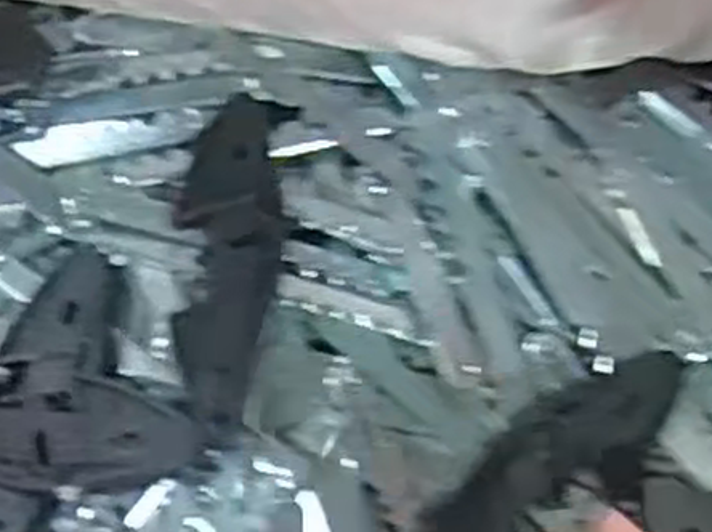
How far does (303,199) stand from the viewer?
0.481 metres

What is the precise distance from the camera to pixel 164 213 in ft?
1.473

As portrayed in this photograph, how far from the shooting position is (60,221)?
0.445 metres

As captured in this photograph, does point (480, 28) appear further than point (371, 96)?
No

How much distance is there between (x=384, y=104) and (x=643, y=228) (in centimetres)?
10.9

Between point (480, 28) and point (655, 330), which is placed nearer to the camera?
point (480, 28)

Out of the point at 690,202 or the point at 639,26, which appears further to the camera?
the point at 690,202

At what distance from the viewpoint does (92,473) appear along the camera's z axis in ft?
1.338

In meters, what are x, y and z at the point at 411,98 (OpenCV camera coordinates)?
(0.021, -0.065, 0.473)

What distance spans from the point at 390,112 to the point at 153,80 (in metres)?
0.093

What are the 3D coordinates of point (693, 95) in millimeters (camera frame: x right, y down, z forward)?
(129, -66, 480)

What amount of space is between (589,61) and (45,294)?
0.212m

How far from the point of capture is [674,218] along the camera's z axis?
1.539ft

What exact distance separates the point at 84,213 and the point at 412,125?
0.423 ft

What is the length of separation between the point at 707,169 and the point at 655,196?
0.074 feet

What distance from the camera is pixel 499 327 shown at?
0.452 meters

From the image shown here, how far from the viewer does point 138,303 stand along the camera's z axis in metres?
0.451

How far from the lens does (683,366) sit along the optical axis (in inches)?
18.17

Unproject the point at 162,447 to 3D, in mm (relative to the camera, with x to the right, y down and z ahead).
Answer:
(-66, 62, 409)

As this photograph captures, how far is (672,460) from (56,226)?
9.37 inches

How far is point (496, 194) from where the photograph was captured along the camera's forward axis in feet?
1.525
